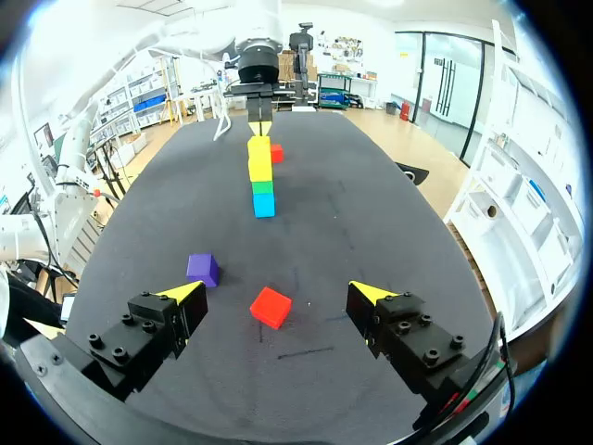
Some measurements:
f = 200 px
The spot at (x=440, y=128) lies at roughly 2.671 meters from the camera.
The camera is separated from the spot at (x=302, y=311) by 0.196 meters.
From the camera's viewpoint, the farther of the spot at (x=394, y=110) and the spot at (x=319, y=173) is the spot at (x=394, y=110).
From the lens, the spot at (x=197, y=112) is about 2.628 meters away.
The vector from the spot at (x=440, y=128) to the spot at (x=197, y=112) has a length of 4.508 meters.
